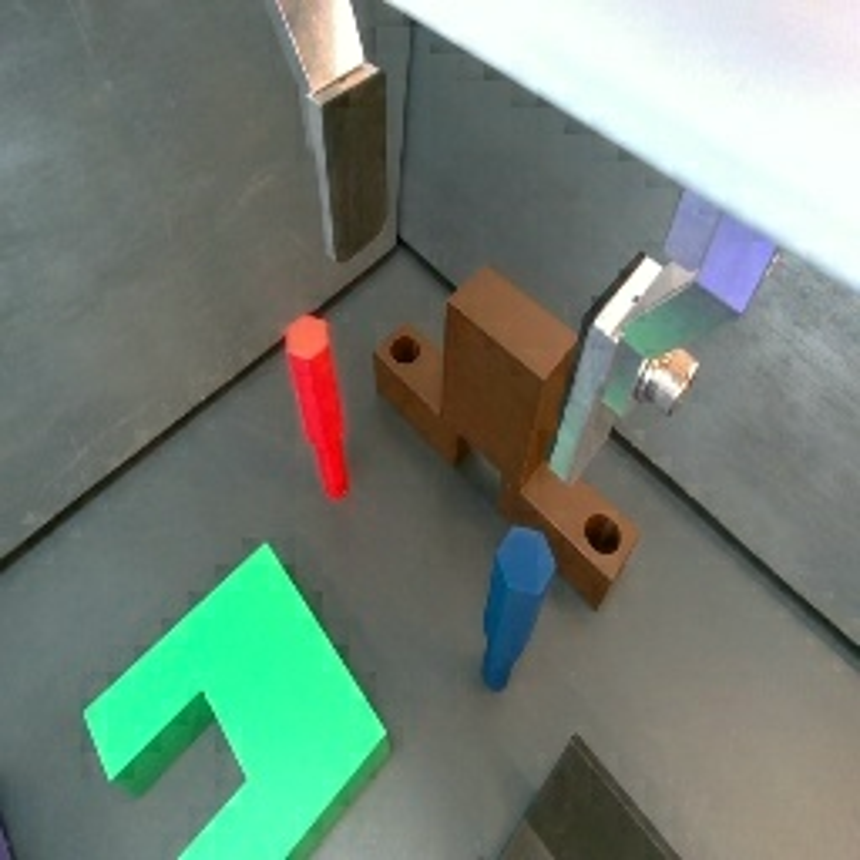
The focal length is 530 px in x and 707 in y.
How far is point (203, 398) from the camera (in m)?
0.353
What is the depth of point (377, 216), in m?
0.178
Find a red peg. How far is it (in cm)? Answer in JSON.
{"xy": [310, 347], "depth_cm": 24.9}
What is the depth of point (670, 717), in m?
0.270
